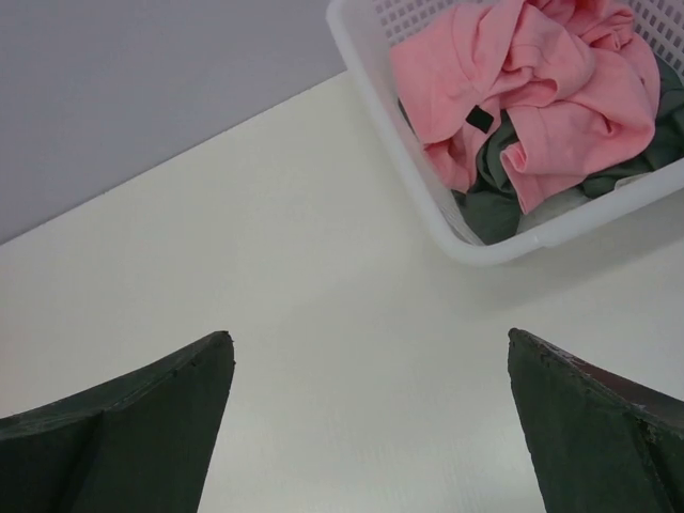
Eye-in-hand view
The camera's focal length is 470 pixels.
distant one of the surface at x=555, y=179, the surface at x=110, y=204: The surface at x=110, y=204.
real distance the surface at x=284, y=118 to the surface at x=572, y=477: 0.54 m.
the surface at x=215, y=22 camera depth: 0.49 m.
